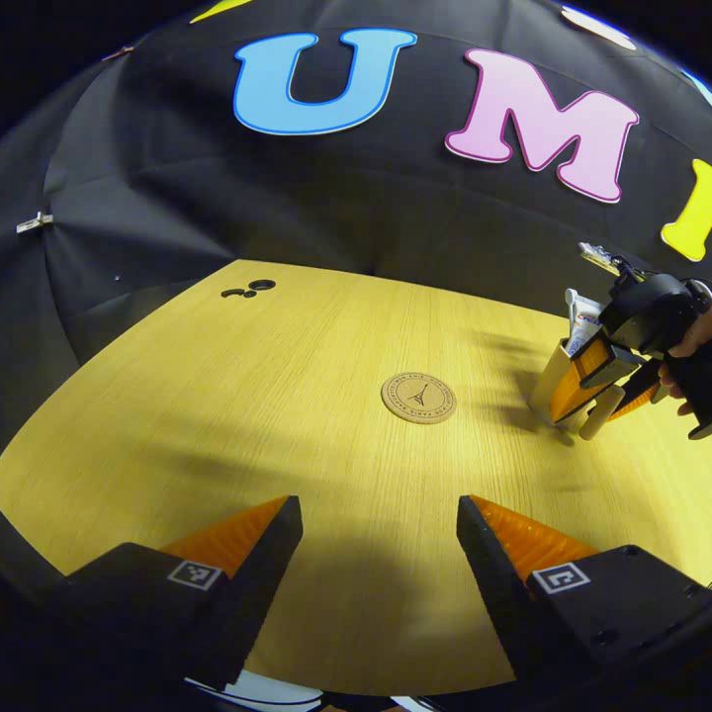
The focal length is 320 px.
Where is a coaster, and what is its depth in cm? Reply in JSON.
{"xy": [418, 397], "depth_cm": 37.2}
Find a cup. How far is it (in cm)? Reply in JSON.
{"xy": [550, 380], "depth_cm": 35.7}
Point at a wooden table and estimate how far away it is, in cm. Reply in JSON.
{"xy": [247, 415], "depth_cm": 30.7}
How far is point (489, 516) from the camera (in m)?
0.118
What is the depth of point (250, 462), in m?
0.261
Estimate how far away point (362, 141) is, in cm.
41.9
